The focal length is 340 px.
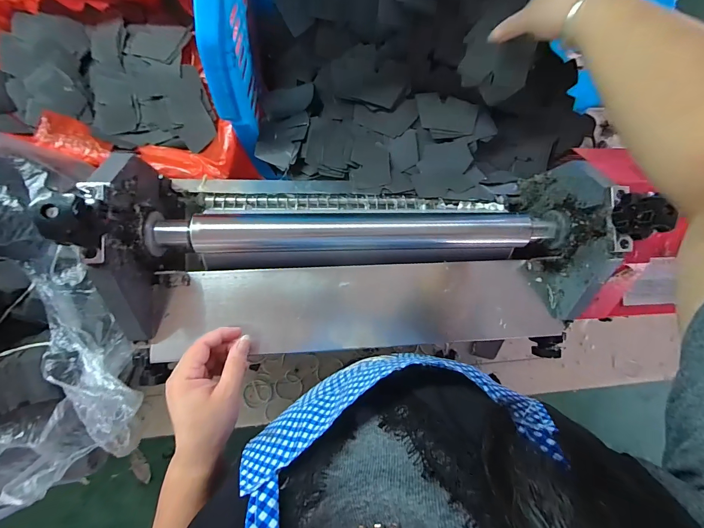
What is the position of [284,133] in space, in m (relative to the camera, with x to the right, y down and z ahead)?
(-0.096, -0.186, 0.486)

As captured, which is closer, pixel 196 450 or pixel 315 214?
pixel 196 450

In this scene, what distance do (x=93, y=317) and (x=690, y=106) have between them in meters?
0.55

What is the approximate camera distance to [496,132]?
1.715 ft

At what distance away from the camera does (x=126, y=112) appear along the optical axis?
1.773 feet

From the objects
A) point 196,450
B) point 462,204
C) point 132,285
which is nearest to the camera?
point 196,450

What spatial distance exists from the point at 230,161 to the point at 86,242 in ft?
0.76

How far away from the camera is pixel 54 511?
107.7cm

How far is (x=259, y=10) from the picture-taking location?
1.548 ft

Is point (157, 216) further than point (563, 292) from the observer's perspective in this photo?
No

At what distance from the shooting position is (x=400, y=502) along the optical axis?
0.20 m

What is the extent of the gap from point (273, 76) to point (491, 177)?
36.5 cm

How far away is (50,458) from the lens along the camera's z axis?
382mm

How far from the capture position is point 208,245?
1.231 ft

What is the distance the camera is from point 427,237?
0.45 metres

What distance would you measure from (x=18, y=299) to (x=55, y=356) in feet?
0.31

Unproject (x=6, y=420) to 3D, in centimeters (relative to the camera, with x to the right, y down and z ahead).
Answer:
(-37.7, 17.1, 37.4)

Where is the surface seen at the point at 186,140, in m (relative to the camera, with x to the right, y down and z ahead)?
(-0.264, -0.198, 0.548)

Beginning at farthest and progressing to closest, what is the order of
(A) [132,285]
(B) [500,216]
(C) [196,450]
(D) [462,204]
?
(D) [462,204] > (B) [500,216] > (A) [132,285] > (C) [196,450]

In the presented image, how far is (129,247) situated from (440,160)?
0.42m

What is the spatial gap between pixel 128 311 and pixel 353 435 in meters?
0.26

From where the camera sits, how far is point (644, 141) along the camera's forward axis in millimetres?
254

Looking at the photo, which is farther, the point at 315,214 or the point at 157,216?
the point at 315,214
